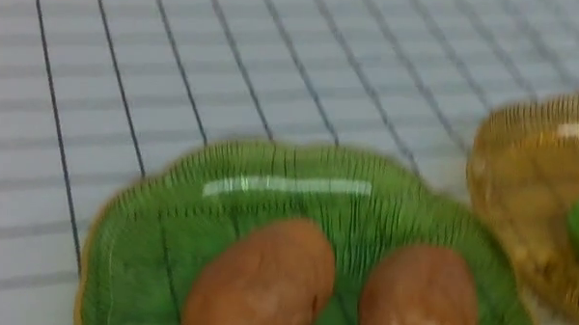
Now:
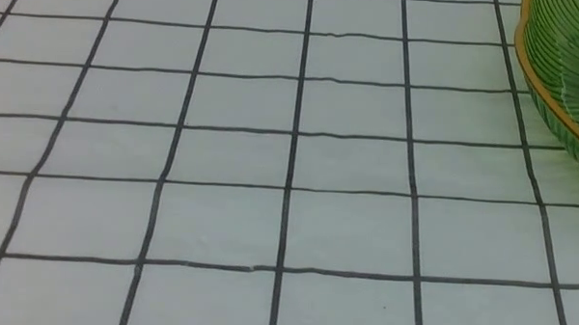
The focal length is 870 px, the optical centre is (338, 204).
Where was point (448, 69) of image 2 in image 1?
[28, 321]
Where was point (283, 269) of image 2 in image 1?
out of view
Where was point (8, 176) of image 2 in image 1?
out of view
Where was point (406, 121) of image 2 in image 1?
out of view
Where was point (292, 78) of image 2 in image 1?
out of view
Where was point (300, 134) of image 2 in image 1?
out of view
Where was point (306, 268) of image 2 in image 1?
out of view
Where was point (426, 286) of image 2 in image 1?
out of view
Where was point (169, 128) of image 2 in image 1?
out of view
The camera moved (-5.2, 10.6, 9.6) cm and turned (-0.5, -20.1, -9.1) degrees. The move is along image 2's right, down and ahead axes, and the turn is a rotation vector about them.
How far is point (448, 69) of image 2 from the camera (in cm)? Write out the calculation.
In image 1: (28, 321)
Lens distortion: small
Corrected for the turn = (28, 321) rotated by (0.5, 20.1, 9.1) degrees = (331, 282)
Shift in y = 282 - 69 = 213 px
Pixels from centre = 282 - 204 = 78 px
Depth = (focal length · move down - pixels from centre · move ahead) / shift = (870 · 10.6 - 78 · 9.6) / 213 = (9222 - 748.8) / 213 = 8473.2 / 213 = 39.8 cm
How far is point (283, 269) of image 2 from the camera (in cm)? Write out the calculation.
In image 1: out of view, so can't triangulate
Depth ≈ 29.8 cm
